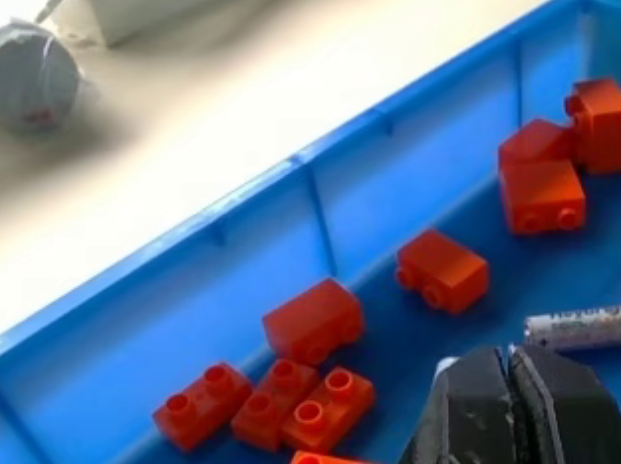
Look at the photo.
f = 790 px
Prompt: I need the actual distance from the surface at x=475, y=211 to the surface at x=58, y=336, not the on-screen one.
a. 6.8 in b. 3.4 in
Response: a.

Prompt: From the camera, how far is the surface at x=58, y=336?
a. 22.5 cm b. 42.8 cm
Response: a.

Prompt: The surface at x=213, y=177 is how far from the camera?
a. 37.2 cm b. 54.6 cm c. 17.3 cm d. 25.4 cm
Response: a.

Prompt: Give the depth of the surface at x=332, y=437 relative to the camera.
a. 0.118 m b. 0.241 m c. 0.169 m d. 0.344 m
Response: b.

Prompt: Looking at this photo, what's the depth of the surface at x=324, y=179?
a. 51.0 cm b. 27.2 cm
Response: b.

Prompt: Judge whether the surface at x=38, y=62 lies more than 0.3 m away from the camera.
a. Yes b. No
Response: a.

